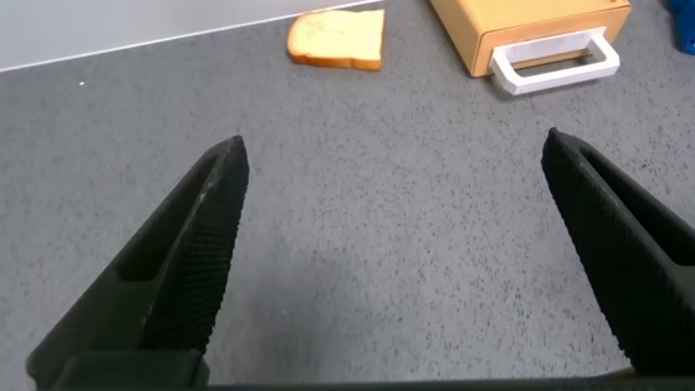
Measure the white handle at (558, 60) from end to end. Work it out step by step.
Actual size ≈ 14.9 cm
Endpoints: (496, 73), (613, 49)
Size in the image = sqrt((613 - 496)^2 + (73 - 49)^2) = 119 px
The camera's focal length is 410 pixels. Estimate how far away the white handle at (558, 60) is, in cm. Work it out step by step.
Depth = focal length * actual size / size in the image = 410 * 14.9 / 119 = 51.3 cm
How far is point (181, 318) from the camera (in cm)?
7.6
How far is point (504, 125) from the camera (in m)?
0.490
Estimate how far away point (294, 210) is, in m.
0.439
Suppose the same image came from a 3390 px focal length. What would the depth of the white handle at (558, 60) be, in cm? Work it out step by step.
Depth = focal length * actual size / size in the image = 3390 * 14.9 / 119 = 424.5 cm
